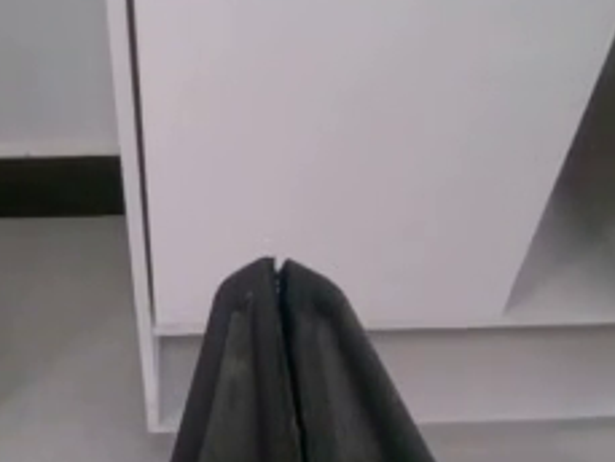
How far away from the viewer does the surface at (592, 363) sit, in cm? Maybe 82.3 centimetres.
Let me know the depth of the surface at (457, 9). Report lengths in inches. It's roughly 20.3 inches from the lens.
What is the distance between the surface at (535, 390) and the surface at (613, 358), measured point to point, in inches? The distance is about 3.2 inches.
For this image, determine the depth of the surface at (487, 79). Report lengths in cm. Close to 55.1 centimetres.
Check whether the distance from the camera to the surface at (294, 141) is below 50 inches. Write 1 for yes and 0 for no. 1
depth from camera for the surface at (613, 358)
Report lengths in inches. About 32.6 inches.
